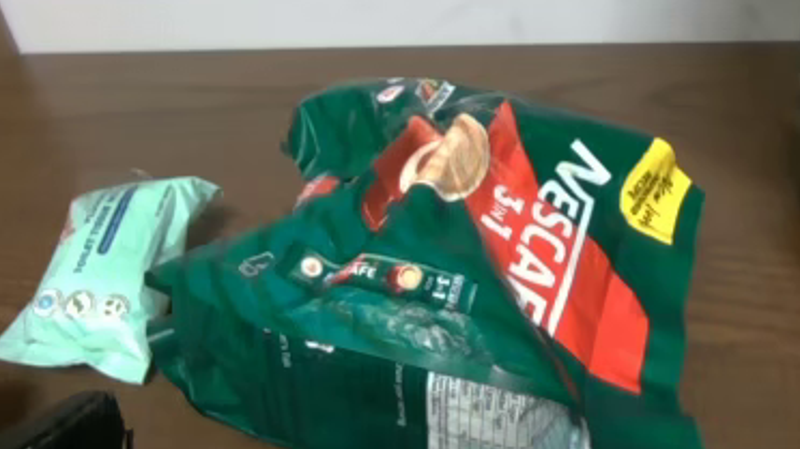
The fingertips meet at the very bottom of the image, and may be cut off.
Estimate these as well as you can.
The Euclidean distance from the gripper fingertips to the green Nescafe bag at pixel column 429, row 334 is 0.139 m.
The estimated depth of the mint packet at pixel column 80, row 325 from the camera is 0.326 m.
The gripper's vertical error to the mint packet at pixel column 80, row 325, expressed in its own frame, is 0.130 m down.
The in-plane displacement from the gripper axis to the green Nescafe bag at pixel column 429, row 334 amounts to 0.013 m to the left and 0.075 m down.
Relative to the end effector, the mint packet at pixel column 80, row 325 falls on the left.
